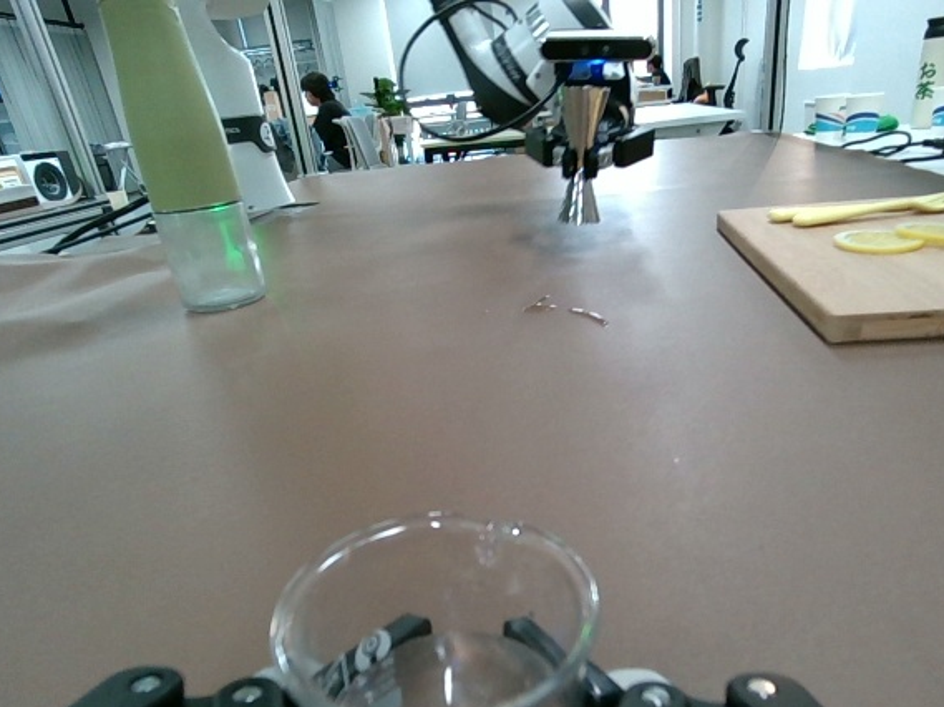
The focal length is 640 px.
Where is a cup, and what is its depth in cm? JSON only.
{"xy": [425, 697], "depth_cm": 12.4}
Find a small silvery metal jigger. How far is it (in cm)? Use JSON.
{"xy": [584, 100], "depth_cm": 56.6}
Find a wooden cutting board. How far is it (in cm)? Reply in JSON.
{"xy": [853, 297], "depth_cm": 36.5}
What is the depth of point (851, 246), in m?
0.450
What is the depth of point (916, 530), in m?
0.207
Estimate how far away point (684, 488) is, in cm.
24.1
